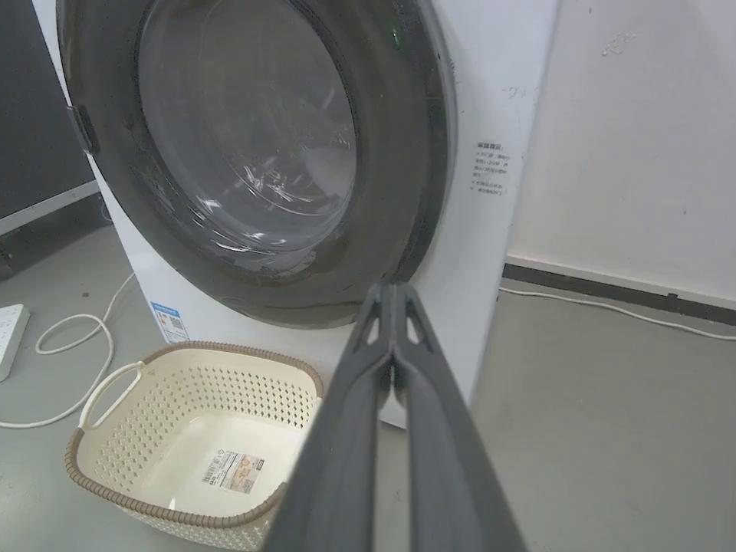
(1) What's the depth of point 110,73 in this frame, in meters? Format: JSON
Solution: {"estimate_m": 0.442}
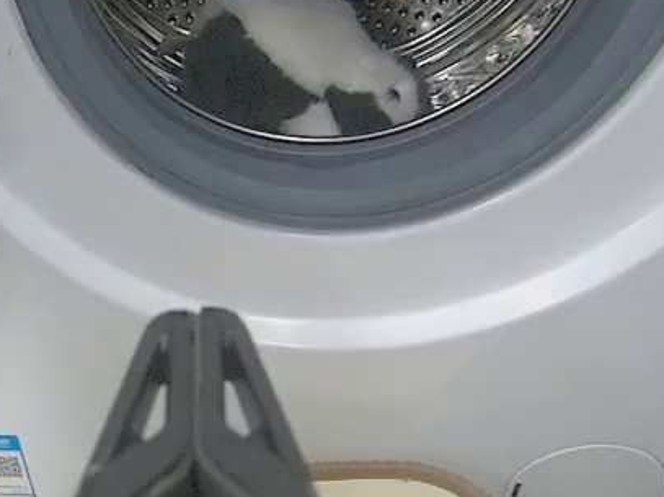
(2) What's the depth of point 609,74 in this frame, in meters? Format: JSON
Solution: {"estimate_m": 0.438}
